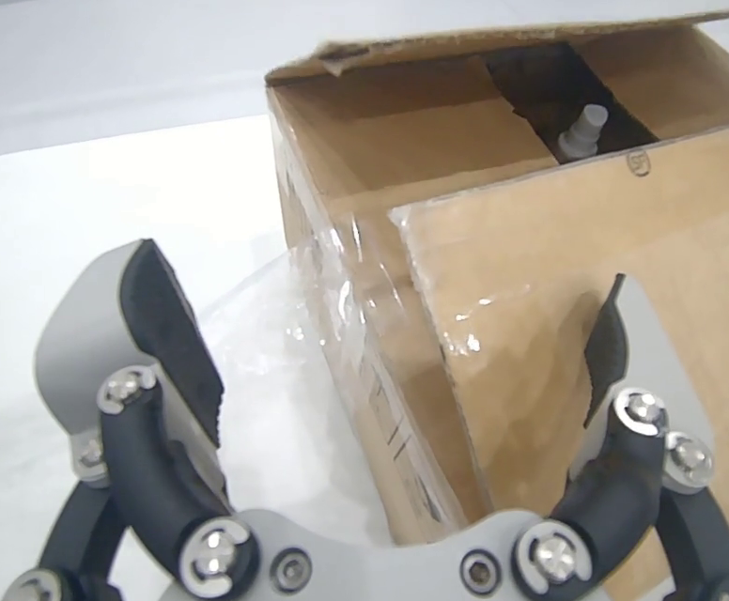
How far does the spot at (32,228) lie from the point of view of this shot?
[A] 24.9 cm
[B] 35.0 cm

[B] 35.0 cm

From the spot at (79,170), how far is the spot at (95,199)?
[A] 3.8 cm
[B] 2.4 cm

[A] 3.8 cm

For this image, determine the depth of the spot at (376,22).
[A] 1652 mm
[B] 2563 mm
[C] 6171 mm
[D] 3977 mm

[A] 1652 mm

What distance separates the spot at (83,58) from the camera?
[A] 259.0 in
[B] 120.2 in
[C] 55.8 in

[C] 55.8 in

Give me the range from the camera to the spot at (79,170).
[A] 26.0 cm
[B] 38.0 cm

[B] 38.0 cm

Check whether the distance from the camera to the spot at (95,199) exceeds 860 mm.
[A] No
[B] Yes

[A] No

